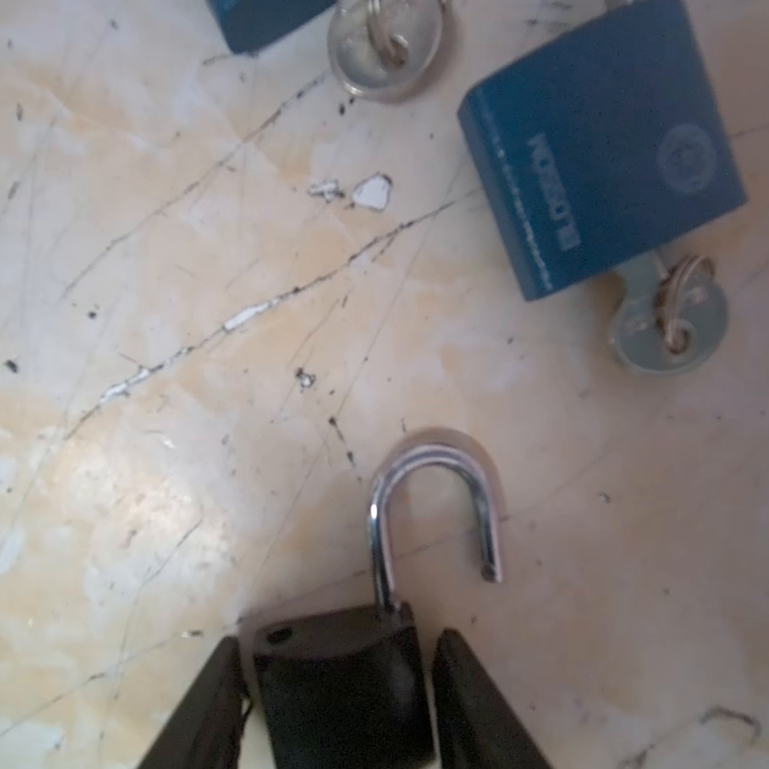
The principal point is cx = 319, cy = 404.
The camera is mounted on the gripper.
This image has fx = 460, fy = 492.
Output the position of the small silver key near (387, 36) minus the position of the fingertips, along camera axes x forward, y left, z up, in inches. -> -0.7, -0.4, 4.2
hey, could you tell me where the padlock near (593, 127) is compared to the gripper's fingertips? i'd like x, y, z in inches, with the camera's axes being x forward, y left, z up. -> -0.9, -1.6, 3.6
